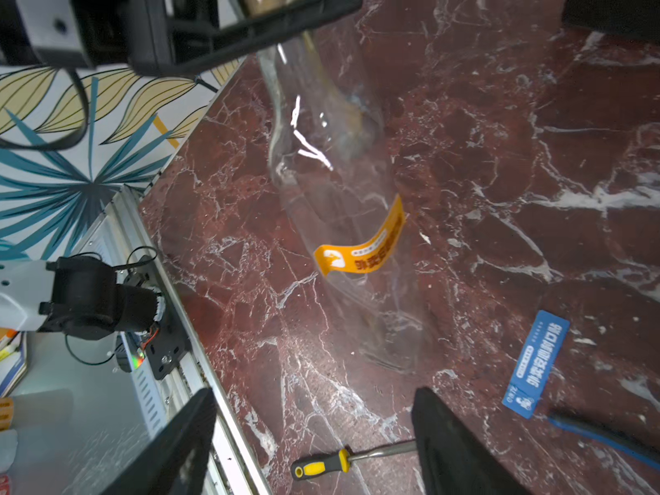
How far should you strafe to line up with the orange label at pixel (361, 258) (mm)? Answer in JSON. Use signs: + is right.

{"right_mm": 28}

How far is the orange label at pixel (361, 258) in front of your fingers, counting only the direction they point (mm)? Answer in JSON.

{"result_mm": 78}

